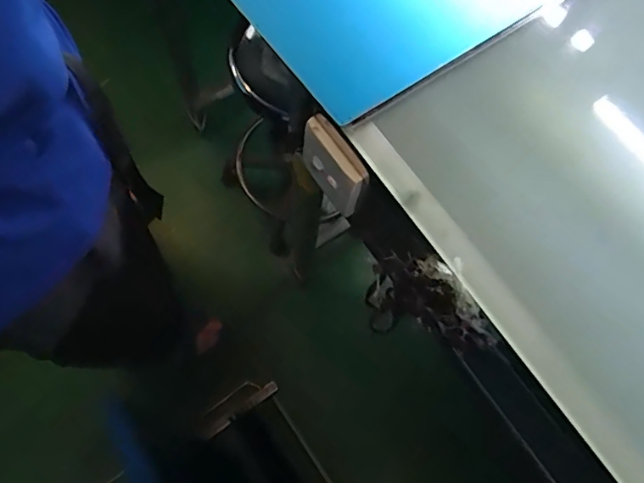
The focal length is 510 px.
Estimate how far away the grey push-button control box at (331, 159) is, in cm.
53.4
